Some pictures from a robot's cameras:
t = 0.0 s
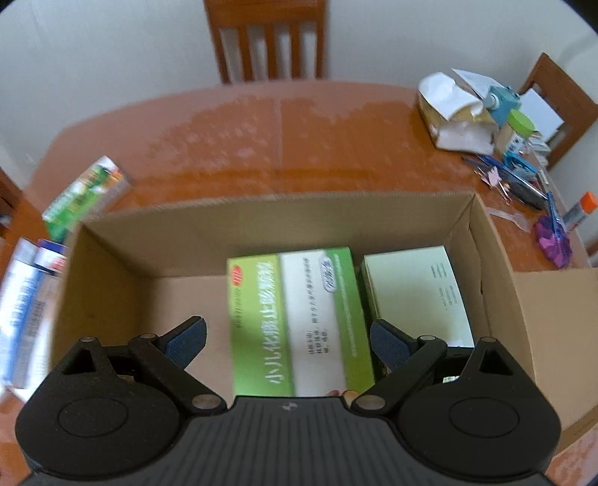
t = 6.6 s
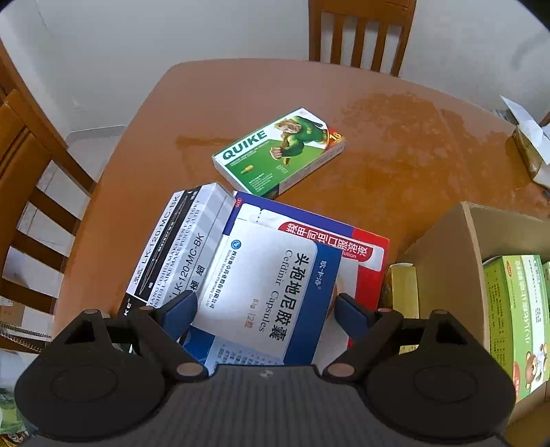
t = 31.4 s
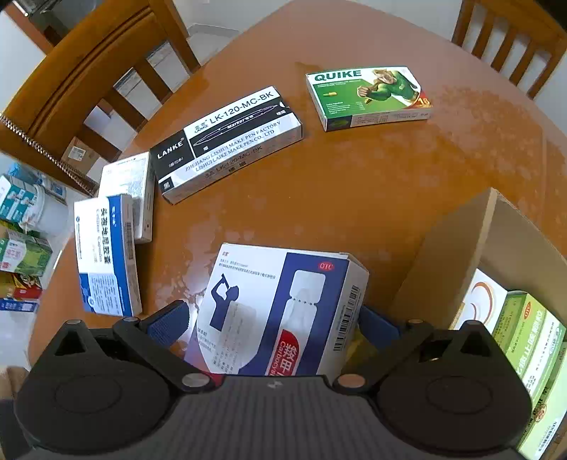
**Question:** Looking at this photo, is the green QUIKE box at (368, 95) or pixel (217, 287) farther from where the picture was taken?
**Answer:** The green QUIKE box at (368, 95).

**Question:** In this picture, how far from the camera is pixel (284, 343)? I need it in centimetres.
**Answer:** About 14.4 cm.

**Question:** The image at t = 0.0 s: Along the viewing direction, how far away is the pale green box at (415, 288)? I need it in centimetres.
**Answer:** About 17.9 cm.

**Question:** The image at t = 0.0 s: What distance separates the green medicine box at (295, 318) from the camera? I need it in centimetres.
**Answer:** About 17.9 cm.

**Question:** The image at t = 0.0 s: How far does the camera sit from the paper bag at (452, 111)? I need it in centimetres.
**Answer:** About 27.1 cm.

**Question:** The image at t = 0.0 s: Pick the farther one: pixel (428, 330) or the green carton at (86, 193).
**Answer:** The green carton at (86, 193).

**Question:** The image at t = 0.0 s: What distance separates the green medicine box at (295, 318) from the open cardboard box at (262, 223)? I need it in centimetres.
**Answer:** About 6.5 cm.

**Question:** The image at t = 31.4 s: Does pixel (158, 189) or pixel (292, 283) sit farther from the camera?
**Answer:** Pixel (158, 189).

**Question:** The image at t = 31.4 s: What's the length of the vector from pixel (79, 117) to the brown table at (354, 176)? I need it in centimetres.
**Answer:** About 45.4 cm.

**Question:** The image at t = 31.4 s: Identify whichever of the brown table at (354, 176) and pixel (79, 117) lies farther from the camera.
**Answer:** Pixel (79, 117).

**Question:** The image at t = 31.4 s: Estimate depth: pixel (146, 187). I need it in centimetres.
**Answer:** About 24.6 cm.

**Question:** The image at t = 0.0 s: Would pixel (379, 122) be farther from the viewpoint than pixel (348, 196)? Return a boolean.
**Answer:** True

